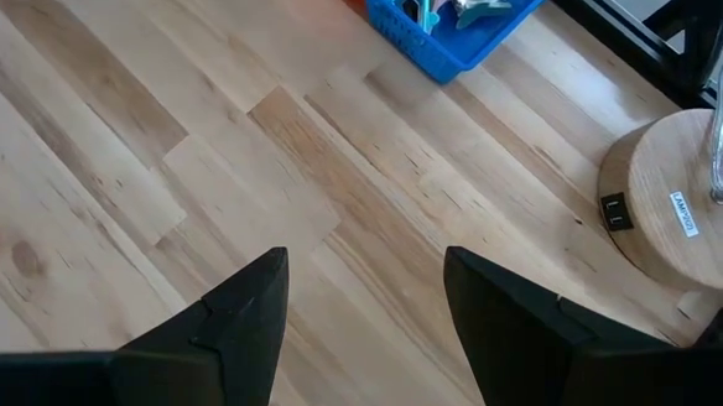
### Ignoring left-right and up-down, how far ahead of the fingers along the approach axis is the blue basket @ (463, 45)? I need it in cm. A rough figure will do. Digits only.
28

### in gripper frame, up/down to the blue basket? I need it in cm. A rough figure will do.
up by 5

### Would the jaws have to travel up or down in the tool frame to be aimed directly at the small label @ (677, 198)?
down

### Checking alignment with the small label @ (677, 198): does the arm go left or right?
right

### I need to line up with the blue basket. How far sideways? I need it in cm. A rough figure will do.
right by 10

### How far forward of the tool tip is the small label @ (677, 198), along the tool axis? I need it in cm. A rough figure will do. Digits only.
18

